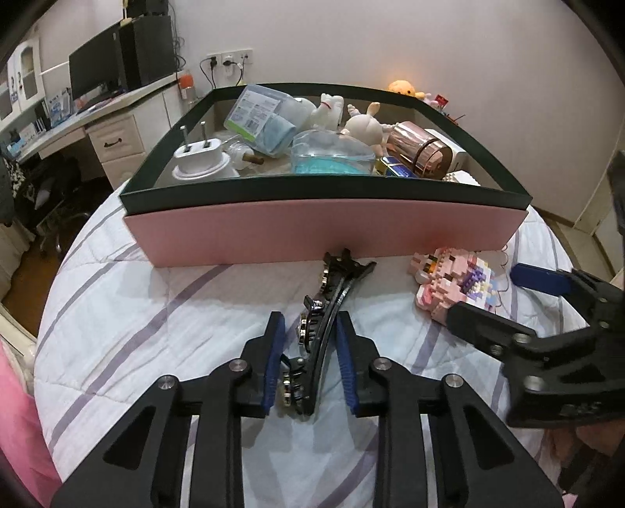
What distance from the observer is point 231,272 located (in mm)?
138

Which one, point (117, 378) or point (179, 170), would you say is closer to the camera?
point (117, 378)

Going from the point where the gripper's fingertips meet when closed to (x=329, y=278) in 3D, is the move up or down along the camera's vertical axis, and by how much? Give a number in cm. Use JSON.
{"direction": "up", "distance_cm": 2.3}

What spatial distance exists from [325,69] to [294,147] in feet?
3.778

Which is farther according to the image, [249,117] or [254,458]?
[249,117]

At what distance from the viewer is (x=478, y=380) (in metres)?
0.098

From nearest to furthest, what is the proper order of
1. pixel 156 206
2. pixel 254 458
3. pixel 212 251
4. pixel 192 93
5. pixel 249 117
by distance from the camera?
pixel 254 458, pixel 156 206, pixel 212 251, pixel 249 117, pixel 192 93

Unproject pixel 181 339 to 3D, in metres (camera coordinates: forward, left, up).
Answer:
(0.109, 0.066, -0.043)

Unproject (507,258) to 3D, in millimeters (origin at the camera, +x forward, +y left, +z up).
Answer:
(155, -173, -1)

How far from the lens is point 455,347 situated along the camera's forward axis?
11.2cm

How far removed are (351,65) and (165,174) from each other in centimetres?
123.2

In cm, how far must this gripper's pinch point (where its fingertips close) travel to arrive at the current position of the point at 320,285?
2.1

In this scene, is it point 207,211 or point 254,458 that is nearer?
point 254,458

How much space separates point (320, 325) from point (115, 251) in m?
0.160

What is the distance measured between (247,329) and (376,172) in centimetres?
17.2

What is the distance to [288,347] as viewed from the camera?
0.370ft

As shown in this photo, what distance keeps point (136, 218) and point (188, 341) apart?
0.235ft

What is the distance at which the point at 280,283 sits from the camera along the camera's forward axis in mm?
136

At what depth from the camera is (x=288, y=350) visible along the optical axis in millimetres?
112

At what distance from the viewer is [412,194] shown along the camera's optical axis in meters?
0.113

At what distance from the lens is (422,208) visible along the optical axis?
0.120 m

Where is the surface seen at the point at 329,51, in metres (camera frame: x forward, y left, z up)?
(0.862, -0.111, 1.016)

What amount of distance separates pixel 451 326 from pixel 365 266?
61mm

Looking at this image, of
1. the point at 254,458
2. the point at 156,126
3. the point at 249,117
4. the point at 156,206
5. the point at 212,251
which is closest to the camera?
the point at 254,458

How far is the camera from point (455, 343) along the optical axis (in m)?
0.114

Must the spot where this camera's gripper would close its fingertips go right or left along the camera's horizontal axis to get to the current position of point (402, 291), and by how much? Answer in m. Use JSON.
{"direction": "right", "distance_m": 0.058}

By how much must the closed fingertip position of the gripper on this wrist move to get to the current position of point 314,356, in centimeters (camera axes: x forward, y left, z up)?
(-2.8, -0.3, -1.0)
